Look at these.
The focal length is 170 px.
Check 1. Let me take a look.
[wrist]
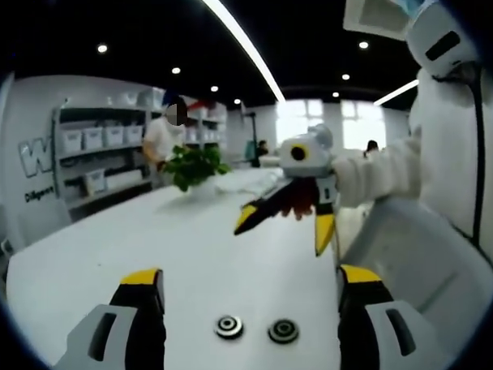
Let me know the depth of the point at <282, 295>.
27.0 centimeters
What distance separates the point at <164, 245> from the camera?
46.1 centimeters
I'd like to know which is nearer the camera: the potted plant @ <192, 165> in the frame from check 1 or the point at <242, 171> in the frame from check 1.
The potted plant @ <192, 165> in the frame from check 1
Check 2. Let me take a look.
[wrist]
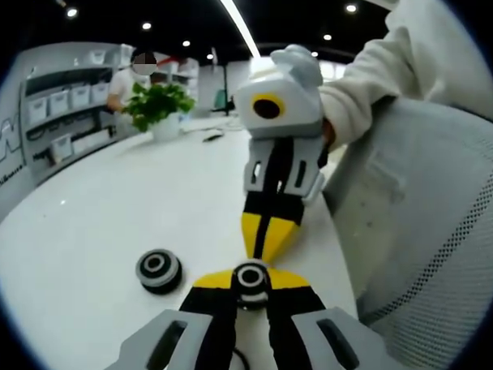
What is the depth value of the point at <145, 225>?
19.8 centimeters
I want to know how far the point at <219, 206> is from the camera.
24.0 centimeters
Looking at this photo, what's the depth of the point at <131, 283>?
11.8 centimeters
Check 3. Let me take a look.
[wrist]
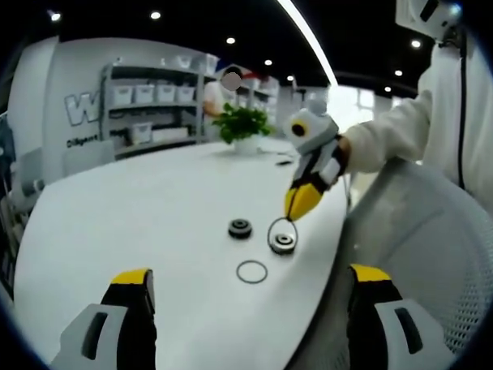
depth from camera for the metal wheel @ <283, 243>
26.1 centimeters
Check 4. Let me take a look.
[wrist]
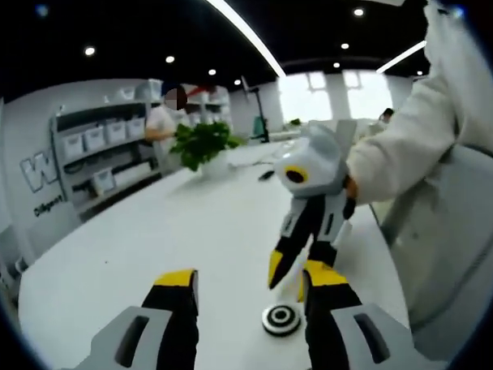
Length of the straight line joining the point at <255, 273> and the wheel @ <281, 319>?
10.3 centimeters
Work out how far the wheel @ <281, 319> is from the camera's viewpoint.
14.0 centimeters
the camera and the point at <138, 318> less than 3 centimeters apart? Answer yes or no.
No
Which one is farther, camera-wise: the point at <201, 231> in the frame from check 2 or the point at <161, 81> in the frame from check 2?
The point at <161, 81> in the frame from check 2
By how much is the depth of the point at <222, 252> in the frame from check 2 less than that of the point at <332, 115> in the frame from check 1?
427.7 centimeters
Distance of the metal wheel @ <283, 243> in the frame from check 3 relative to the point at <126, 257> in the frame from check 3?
26.4 centimeters
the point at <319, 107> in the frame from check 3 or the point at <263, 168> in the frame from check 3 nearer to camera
The point at <319, 107> in the frame from check 3
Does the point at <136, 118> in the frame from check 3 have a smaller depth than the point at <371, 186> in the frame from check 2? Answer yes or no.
No
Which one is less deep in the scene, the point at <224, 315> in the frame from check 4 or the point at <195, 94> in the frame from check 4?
The point at <224, 315> in the frame from check 4
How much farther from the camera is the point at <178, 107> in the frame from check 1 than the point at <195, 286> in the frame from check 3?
127.6 centimeters
